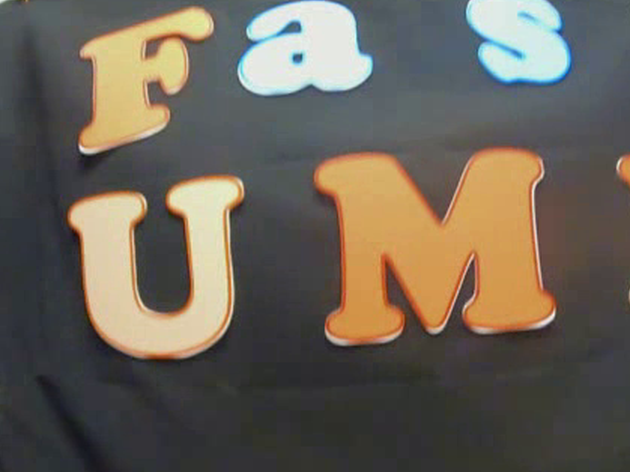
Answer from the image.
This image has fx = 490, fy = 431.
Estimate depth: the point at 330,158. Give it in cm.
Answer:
70.7 cm
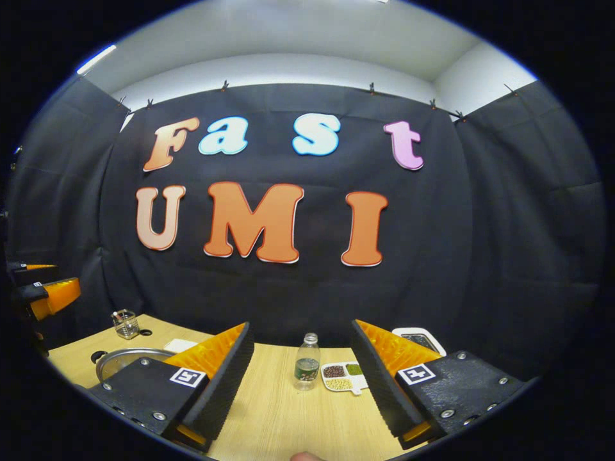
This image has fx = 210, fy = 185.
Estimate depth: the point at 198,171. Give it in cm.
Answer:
67.3 cm
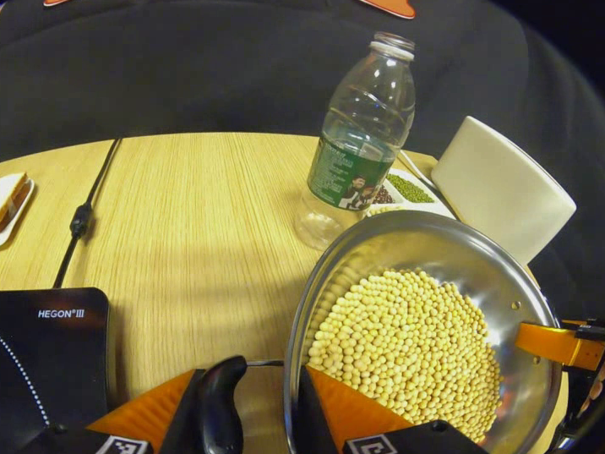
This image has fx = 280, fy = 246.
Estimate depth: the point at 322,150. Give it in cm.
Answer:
20.5 cm
